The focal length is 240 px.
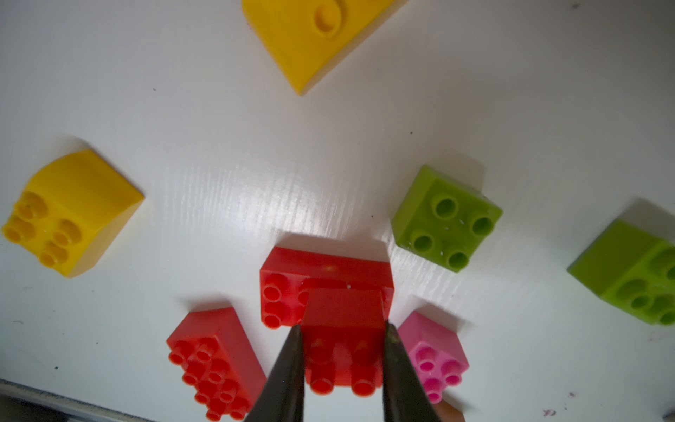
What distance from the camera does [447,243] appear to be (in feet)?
0.317

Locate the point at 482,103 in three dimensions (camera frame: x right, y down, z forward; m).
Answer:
(0.058, -0.040, 0.098)

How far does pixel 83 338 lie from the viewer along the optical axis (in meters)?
0.152

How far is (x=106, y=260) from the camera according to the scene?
0.429ft

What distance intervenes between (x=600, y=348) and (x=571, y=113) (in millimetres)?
137

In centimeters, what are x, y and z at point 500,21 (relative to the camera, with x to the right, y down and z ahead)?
(5.9, -6.5, 8.8)

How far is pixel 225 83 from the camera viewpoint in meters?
0.097

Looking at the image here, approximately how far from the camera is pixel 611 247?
0.357 ft

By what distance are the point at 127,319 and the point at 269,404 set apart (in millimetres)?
143

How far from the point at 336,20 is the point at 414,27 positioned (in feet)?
0.112

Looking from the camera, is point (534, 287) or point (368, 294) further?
point (534, 287)

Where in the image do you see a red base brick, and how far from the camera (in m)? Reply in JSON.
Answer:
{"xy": [285, 292], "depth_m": 0.113}

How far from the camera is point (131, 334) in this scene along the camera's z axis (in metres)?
0.150

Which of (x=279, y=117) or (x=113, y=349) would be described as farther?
(x=113, y=349)

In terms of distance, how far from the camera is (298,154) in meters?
0.107

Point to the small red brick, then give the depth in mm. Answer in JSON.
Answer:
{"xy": [342, 317], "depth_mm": 91}

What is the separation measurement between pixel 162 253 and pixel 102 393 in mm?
134

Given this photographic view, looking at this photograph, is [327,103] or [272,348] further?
[272,348]

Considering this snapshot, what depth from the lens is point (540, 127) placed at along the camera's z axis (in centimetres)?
10.0
